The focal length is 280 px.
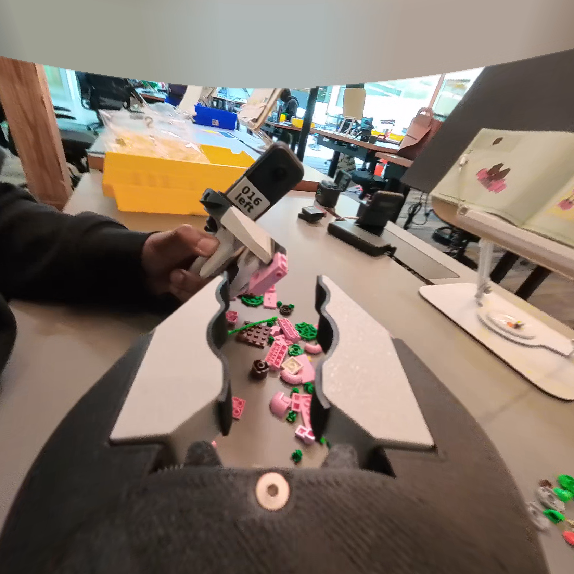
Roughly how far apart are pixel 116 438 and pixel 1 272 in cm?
33.0

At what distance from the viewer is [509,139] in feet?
1.227

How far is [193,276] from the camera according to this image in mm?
247

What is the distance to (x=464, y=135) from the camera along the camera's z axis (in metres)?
0.422

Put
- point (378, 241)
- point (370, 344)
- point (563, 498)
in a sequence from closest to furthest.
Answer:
1. point (370, 344)
2. point (563, 498)
3. point (378, 241)

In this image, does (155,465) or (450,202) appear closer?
(155,465)

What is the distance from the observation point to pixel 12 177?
2.408m

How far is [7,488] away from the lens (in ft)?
0.484

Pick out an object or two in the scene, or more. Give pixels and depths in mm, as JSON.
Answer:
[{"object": "yellow bin", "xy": [165, 182], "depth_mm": 496}, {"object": "open instruction booklet", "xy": [514, 192], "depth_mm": 343}, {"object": "white stand", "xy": [514, 356], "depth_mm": 363}, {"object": "brown plate", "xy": [256, 335], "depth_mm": 295}]

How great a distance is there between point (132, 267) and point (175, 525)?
278 millimetres

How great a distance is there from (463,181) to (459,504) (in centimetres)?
44.3

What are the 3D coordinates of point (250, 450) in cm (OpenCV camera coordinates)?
(-2.8, 12.2, 19.7)

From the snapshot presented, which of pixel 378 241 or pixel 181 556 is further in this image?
pixel 378 241

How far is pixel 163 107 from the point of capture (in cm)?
172.9

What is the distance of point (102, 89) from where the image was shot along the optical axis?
2982 mm

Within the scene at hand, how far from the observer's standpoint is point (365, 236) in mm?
590

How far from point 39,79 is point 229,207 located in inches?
74.61

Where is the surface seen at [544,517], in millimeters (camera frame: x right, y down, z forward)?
(184, 166, 199)
